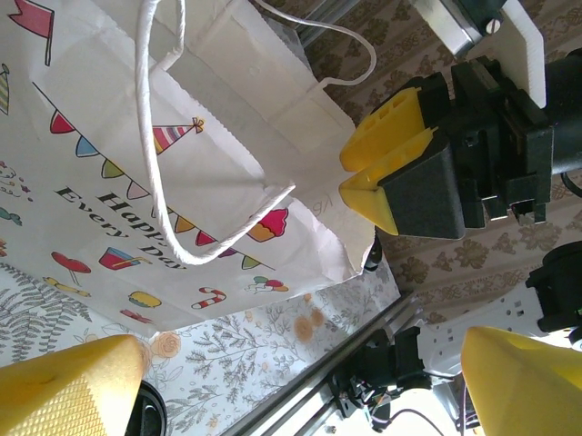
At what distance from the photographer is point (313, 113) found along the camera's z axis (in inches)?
10.53

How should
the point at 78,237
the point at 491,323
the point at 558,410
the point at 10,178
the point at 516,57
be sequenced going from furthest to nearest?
the point at 491,323, the point at 78,237, the point at 10,178, the point at 516,57, the point at 558,410

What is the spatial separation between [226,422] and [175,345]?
108mm

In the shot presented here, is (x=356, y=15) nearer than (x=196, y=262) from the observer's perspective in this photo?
No

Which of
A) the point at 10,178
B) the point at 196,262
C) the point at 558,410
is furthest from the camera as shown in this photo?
the point at 10,178

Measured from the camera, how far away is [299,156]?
0.992 ft

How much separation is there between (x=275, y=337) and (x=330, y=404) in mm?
142

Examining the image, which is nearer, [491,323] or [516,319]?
[516,319]

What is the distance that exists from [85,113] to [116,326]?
0.859ft

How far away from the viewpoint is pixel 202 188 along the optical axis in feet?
0.584

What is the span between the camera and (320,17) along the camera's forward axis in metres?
0.899

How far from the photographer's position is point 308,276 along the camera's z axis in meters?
0.214

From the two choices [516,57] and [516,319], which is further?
[516,319]

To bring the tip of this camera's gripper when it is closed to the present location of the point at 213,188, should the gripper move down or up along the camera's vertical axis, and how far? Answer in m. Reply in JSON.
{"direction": "up", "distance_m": 0.049}

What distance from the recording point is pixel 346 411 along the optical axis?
1.764 feet

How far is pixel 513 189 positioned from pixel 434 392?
2.466ft

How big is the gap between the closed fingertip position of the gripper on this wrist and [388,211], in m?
0.110

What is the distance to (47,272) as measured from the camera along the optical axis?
0.935ft

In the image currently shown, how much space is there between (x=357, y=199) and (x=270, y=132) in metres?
0.122

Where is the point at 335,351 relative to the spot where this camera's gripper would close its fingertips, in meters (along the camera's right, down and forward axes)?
(0.065, 0.183, 0.483)

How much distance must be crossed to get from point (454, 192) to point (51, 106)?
0.620ft

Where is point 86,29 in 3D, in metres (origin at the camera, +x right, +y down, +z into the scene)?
(-0.082, -0.075, 0.138)

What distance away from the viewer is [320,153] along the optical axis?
0.295 metres

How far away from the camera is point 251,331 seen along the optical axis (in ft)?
1.537

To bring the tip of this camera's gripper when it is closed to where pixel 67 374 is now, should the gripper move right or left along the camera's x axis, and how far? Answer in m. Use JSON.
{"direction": "left", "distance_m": 0.047}

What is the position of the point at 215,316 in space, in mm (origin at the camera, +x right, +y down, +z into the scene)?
(-66, 82, 294)

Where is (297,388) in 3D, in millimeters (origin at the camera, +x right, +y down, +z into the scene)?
(5, 238, 493)
